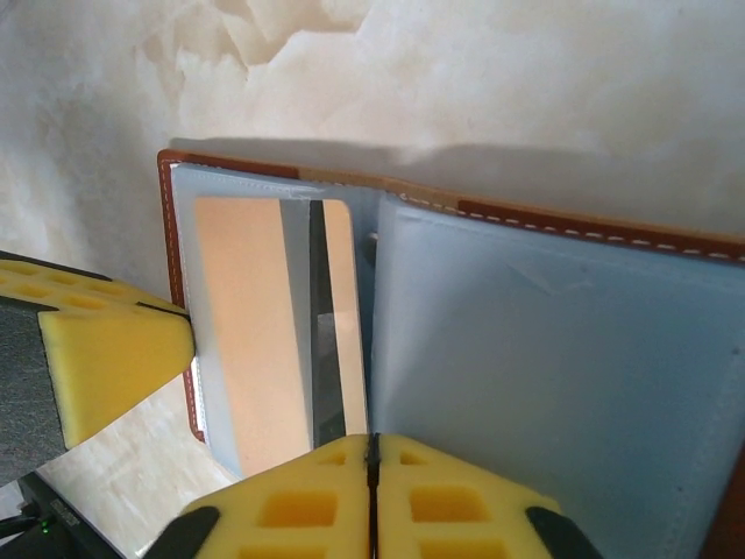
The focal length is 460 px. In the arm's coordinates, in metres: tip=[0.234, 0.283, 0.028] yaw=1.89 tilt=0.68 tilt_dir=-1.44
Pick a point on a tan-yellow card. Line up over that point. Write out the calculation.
Tan-yellow card: pixel (250, 339)
Spot straight below the gripper: (423, 416)
Offset right in the image ≈ -0.042 m
Offset up in the image ≈ 0.013 m
Image right, in the arm's axes = (cos(yaw), sin(yaw)) = (cos(1.89), sin(1.89)) = (-0.314, 0.949)
Image up, in the arm's axes = (-sin(yaw), cos(yaw)) = (-0.949, -0.314)
Move = offset right · image right + offset up · image up = -0.042 · (-0.314, 0.949) + 0.013 · (-0.949, -0.314) = (0.001, -0.044) m
Target = tip + move = (0.234, 0.283) + (0.001, -0.044) = (0.235, 0.239) m
Length of the move = √(0.001² + (-0.044)²) = 0.044 m
Already lined up (within 0.02 m)? 0.044 ≥ 0.02, so no
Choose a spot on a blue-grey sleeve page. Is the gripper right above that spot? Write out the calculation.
Blue-grey sleeve page: pixel (547, 349)
Spot straight below the gripper: (423, 416)
Offset right in the image ≈ 0.030 m
Offset up in the image ≈ 0.032 m
Image right, in the arm's axes = (cos(yaw), sin(yaw)) = (cos(1.89), sin(1.89)) = (-0.314, 0.949)
Image up, in the arm's axes = (-sin(yaw), cos(yaw)) = (-0.949, -0.314)
Move = offset right · image right + offset up · image up = 0.030 · (-0.314, 0.949) + 0.032 · (-0.949, -0.314) = (-0.040, 0.018) m
Target = tip + move = (0.234, 0.283) + (-0.040, 0.018) = (0.194, 0.301) m
Length of the move = √((-0.040)² + 0.018²) = 0.044 m
Lined up (within 0.02 m)? 0.044 ≥ 0.02, so no
